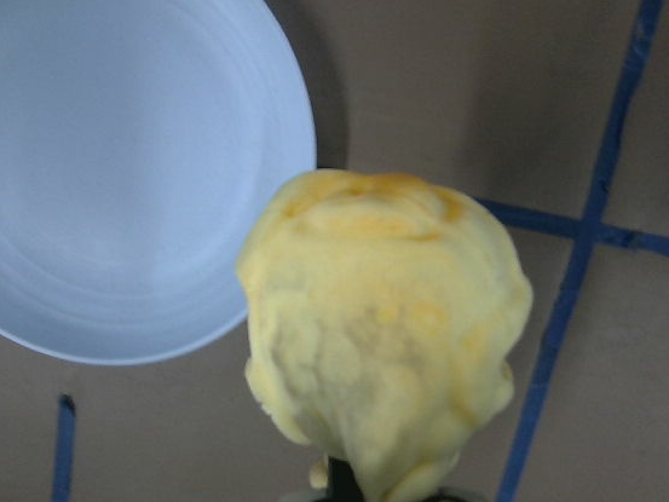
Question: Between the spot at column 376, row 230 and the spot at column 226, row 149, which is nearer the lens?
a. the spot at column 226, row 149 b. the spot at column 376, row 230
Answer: b

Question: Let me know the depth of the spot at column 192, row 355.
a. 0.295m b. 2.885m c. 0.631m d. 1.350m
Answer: a

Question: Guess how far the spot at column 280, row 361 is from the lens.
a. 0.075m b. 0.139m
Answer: b

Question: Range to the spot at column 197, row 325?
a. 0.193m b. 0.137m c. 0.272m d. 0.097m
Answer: c

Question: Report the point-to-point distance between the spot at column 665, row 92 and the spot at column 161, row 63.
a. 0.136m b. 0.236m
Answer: b

